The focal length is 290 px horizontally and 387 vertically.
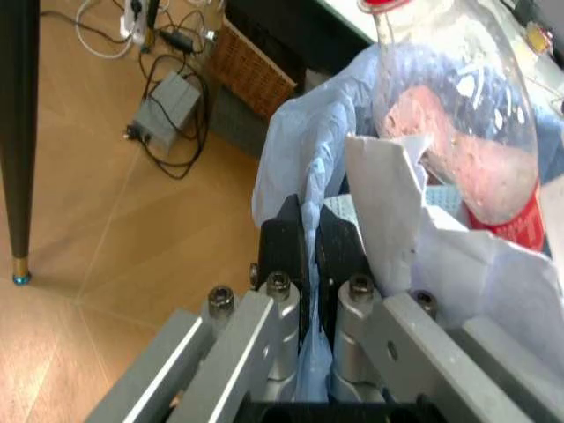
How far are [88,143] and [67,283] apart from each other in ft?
1.118

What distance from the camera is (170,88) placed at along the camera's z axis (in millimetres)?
1054

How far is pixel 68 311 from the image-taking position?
2.279 ft

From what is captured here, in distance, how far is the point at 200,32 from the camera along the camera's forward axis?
1.280 m

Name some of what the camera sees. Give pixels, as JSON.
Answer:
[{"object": "clear bottle", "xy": [458, 115]}]

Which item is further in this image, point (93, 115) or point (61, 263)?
point (93, 115)

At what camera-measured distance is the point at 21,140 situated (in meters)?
0.433

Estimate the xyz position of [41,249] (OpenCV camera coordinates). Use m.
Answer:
(-0.603, 0.070, 0.717)

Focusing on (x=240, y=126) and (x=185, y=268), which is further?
(x=240, y=126)

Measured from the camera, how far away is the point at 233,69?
101.6 centimetres

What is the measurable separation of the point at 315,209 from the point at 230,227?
2.954 ft

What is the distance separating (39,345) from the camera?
0.648 metres

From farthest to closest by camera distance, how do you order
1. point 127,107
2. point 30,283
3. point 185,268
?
point 127,107, point 185,268, point 30,283

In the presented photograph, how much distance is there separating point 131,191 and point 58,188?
0.183 m

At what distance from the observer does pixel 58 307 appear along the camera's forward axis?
0.688 m

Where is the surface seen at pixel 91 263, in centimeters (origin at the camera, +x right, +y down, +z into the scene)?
(-50.3, 10.2, 75.6)

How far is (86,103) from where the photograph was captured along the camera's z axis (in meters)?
0.922

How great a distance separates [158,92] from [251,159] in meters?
0.387
